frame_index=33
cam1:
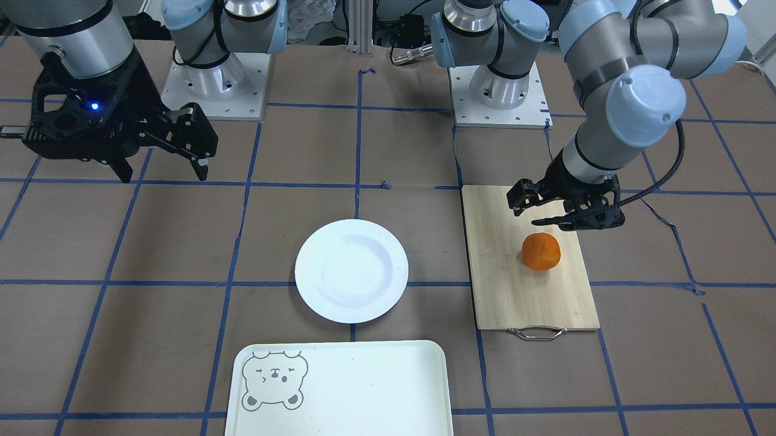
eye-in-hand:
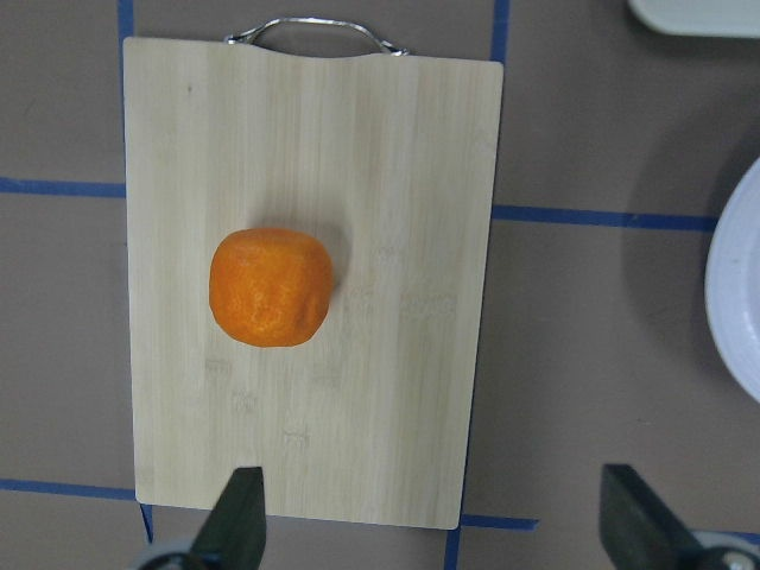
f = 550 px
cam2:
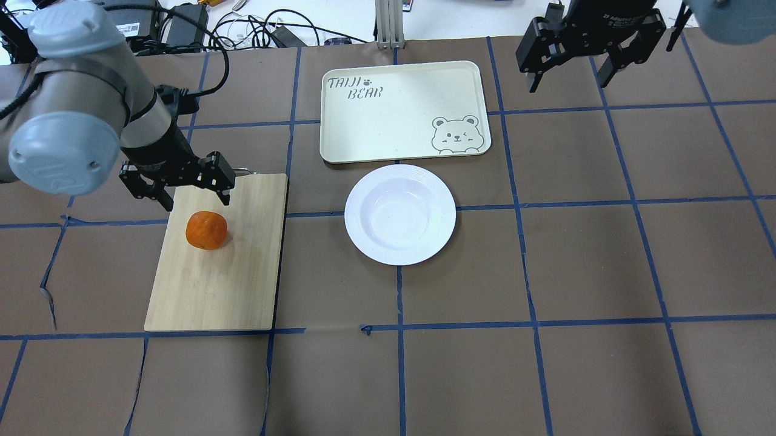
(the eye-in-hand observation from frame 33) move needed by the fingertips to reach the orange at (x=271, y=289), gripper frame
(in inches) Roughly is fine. 3 inches to the left, 2 inches up, 6 inches forward
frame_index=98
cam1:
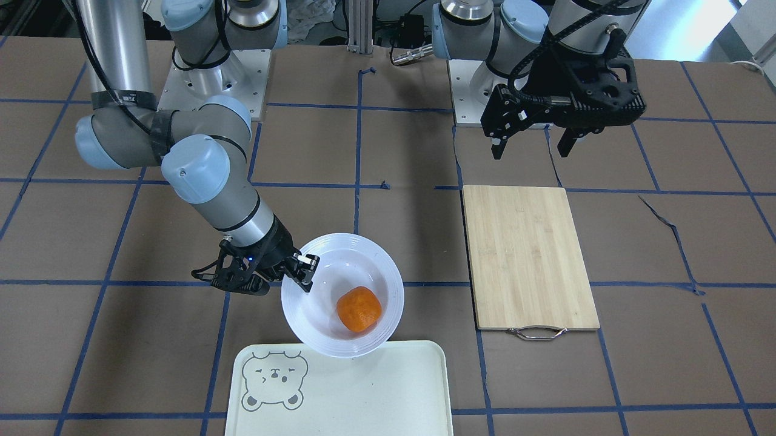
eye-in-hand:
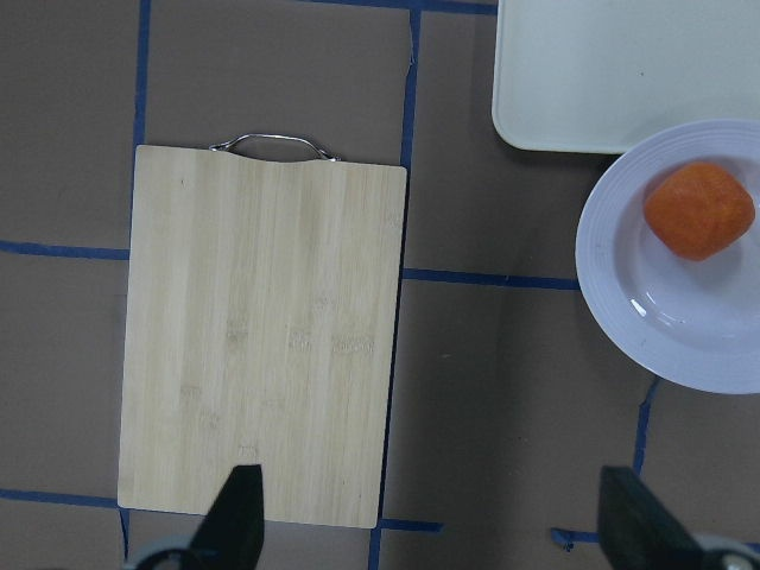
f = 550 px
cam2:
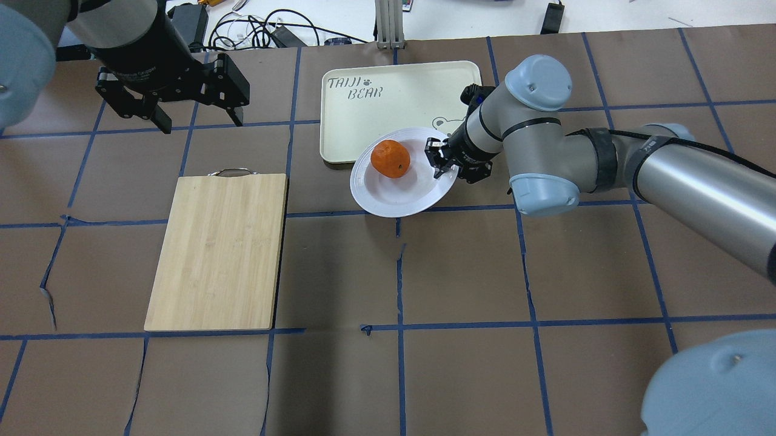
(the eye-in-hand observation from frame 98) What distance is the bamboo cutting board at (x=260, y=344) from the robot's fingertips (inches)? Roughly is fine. 14 inches
